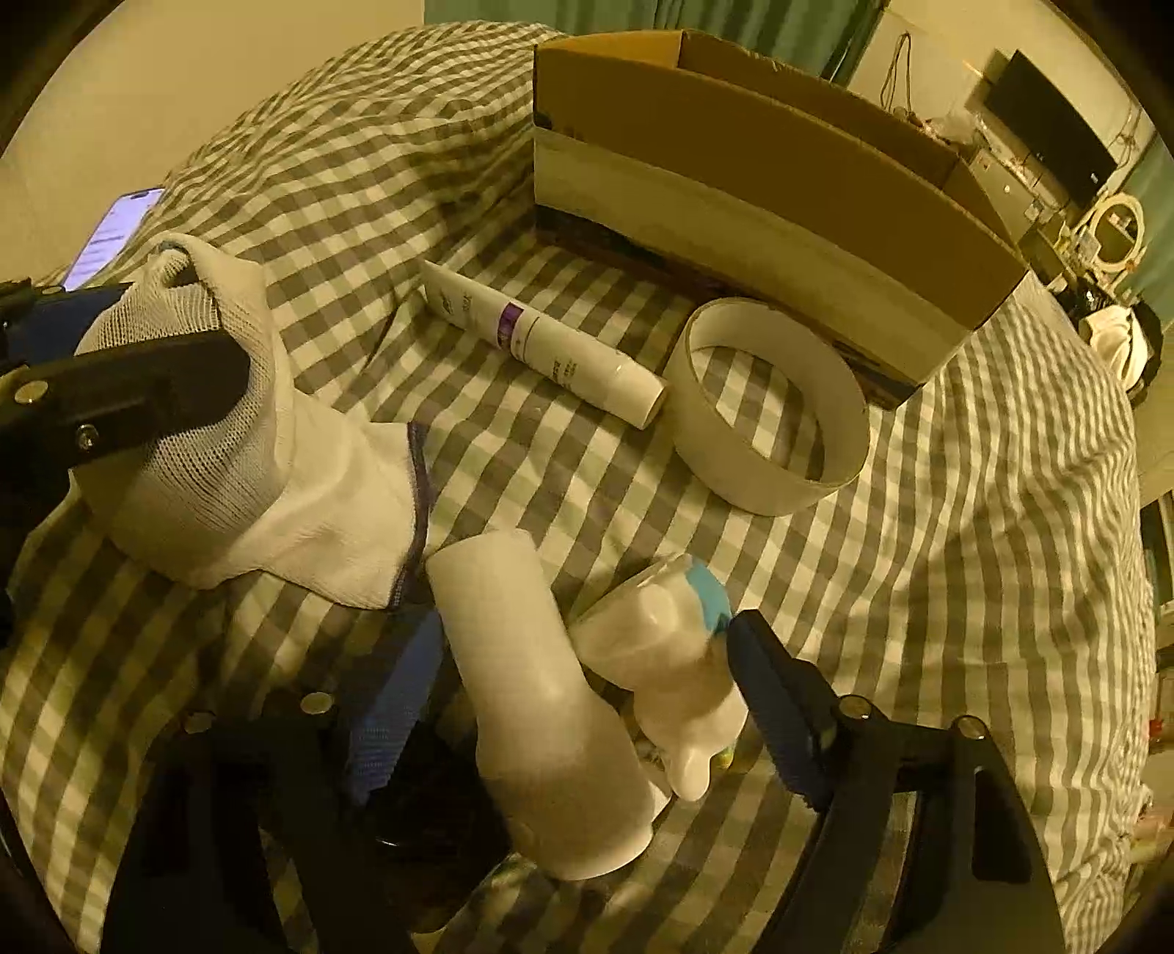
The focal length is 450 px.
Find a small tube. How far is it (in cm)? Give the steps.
Position in the image: (596, 372)
Edge pixels: (525, 363), (550, 316)
Size in pixels = √((550 − 525)² + (363 − 316)²) = 53 px
Actual size ≈ 2.0 cm
Depth = focal length × actual size ÷ size in pixels = 450 × 2.0 ÷ 53 = 17.0 cm
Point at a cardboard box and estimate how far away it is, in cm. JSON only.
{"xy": [690, 157], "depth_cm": 13.4}
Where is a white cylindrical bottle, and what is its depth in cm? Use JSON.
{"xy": [564, 776], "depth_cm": 9.2}
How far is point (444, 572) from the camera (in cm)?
11.0
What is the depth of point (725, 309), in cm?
17.0
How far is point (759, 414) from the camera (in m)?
0.179
